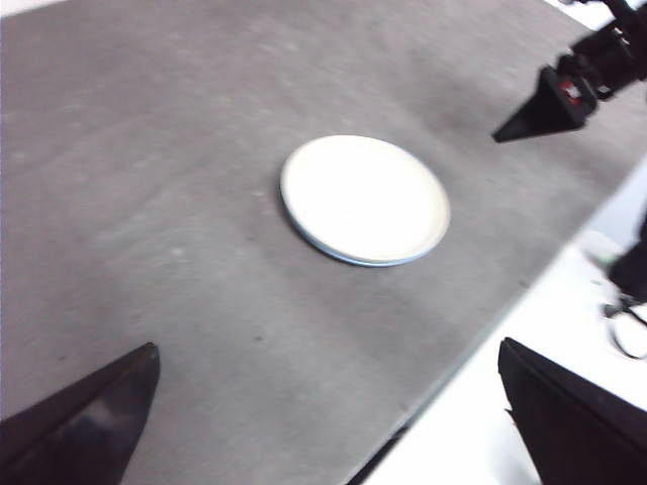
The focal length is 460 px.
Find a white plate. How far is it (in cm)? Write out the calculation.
Position in the image: (362, 199)
Endpoints: (282, 174), (446, 228)
Apparent size = √((446 - 282)² + (228 - 174)²) = 173 px
Real size ≈ 21.2 cm
Distance from the camera = focal length · real size / apparent size = 460 · 21.2 / 173 = 56.4 cm
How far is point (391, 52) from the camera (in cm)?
77.0
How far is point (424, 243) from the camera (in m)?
0.544
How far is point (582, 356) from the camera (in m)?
0.510
